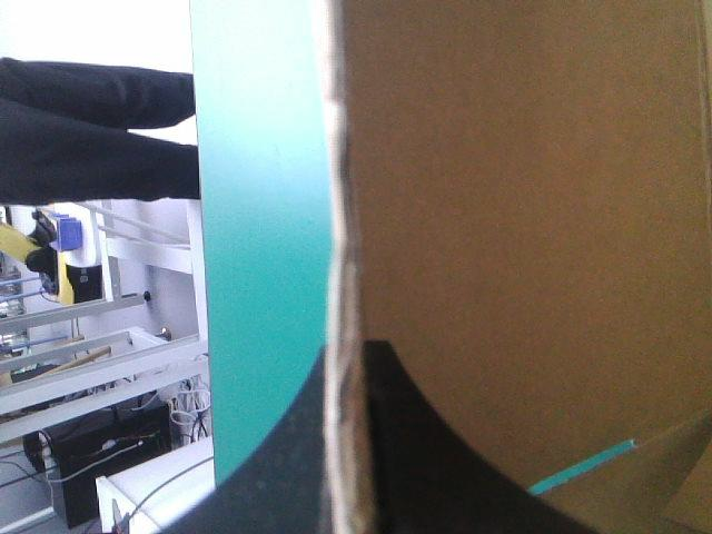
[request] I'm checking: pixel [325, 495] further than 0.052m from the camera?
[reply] yes
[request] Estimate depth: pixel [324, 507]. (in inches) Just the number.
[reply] 2.5
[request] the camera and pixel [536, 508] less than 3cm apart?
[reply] no
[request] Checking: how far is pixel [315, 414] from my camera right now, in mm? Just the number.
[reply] 87
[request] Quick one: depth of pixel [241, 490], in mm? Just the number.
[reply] 68
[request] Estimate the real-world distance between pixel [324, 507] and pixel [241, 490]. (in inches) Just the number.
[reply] 0.4
